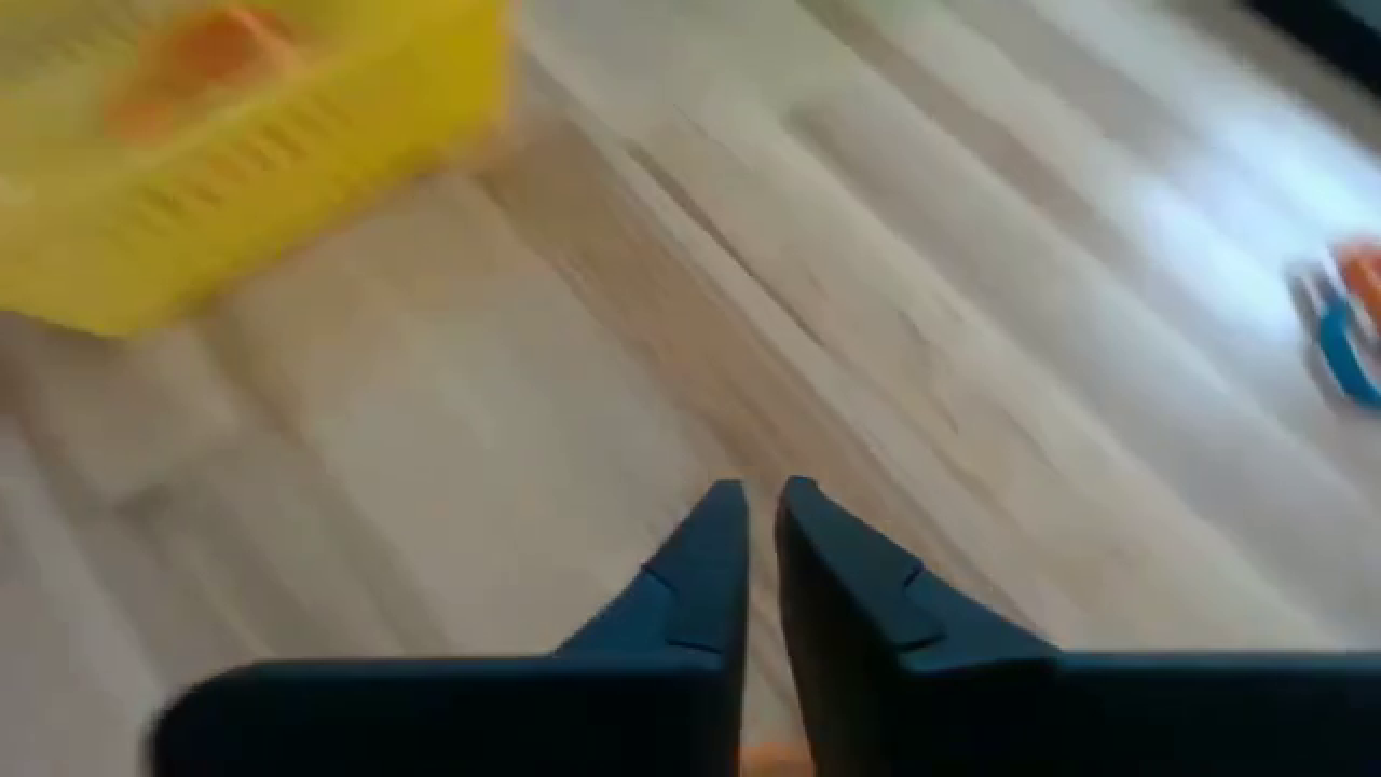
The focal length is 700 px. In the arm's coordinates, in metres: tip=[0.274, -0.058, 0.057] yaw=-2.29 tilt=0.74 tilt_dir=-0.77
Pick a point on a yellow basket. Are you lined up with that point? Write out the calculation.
Yellow basket: pixel (216, 154)
Where the gripper would land if it went straight down: (731, 567)
Gap right in the picture ≈ -0.117 m
Gap up in the picture ≈ 0.080 m
Picture right, in the arm's axes = (cos(yaw), sin(yaw)) = (cos(-2.29), sin(-2.29)) = (-0.659, -0.752)
Picture up, in the arm's axes = (-sin(yaw), cos(yaw)) = (0.752, -0.659)
Move = gap right × picture right + gap up × picture up = -0.117 × (-0.659, -0.752) + 0.080 × (0.752, -0.659) = (0.137, 0.035) m
Goal = tip + move = (0.274, -0.058) + (0.137, 0.035) = (0.411, -0.023) m
Distance to move = √(0.137² + 0.035²) = 0.141 m
Lined up (within 0.02 m)? 0.141 ≥ 0.02, so no
